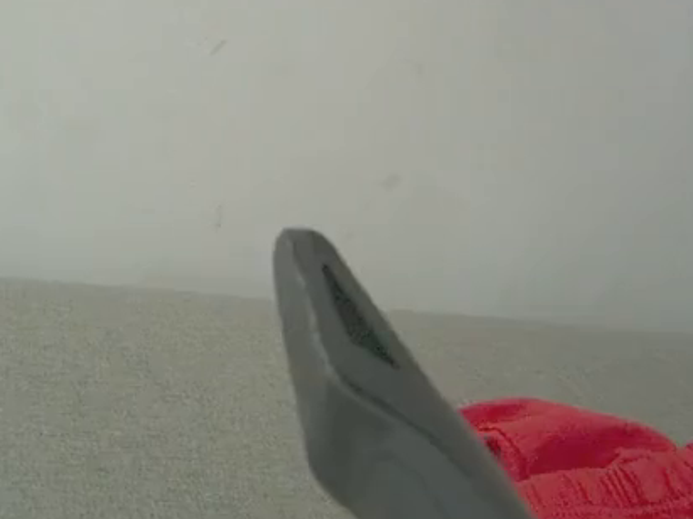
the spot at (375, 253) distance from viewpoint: 67.0 cm
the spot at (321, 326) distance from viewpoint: 9.0 cm
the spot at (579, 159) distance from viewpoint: 68.1 cm
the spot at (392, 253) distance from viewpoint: 67.5 cm
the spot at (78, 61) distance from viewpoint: 51.5 cm
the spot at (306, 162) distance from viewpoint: 61.0 cm
